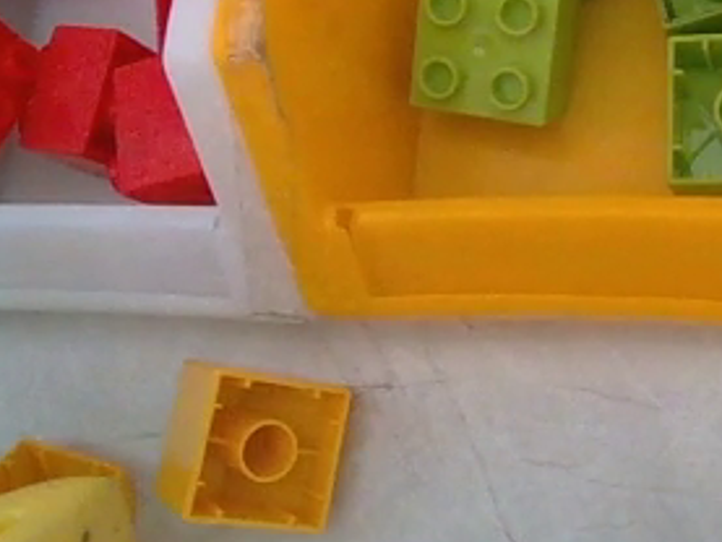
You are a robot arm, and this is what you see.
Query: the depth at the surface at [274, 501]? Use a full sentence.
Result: Along the camera's viewing axis, the surface at [274, 501] is 23.5 cm out.
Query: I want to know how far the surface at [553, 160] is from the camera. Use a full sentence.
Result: The surface at [553, 160] sits 23.0 cm from the camera.
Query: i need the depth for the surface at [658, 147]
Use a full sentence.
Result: The distance from the camera to the surface at [658, 147] comes out to 22.1 cm.
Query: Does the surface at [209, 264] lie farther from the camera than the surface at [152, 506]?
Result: No
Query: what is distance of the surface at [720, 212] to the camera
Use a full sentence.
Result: The surface at [720, 212] lies at roughly 17.2 cm from the camera.
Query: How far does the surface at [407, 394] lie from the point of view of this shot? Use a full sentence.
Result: Seen from the camera, the surface at [407, 394] lies at a depth of 24.1 cm.
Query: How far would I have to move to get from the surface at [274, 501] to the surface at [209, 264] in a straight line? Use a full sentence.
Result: The Euclidean distance from the surface at [274, 501] to the surface at [209, 264] measures 5.5 cm.
